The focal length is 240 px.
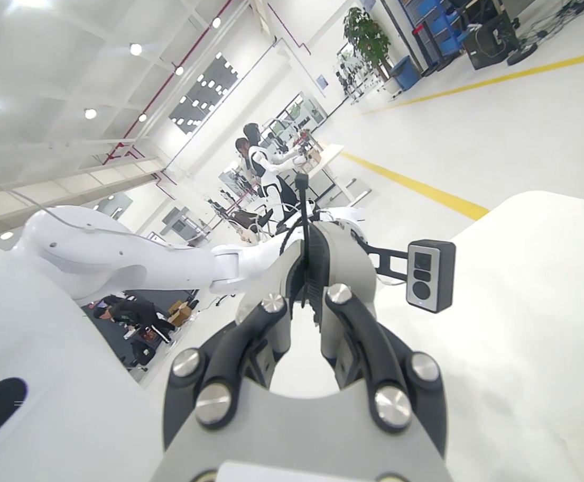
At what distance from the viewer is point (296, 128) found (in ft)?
20.123

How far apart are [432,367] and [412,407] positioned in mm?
13

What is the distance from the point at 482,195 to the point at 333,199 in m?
2.022

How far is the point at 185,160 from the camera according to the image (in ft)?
21.503

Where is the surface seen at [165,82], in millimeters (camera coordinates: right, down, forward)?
(-3085, -3911, 5932)

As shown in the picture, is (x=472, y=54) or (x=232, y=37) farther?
(x=232, y=37)

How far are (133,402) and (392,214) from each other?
2.160m

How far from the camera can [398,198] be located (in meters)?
2.202

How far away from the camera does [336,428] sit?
2.22 inches

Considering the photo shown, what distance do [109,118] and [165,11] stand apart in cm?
247.1

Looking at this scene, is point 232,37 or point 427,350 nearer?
point 427,350

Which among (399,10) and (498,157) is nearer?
(498,157)

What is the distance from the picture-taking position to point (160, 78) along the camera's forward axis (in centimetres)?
576.1

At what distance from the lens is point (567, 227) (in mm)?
425

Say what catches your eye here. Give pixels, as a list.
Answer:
- zip tie [306,225]

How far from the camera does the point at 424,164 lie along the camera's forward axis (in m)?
2.285

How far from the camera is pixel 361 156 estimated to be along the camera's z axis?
3.859m

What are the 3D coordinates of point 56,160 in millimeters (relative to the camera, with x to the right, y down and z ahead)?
(-4736, -1634, 5038)
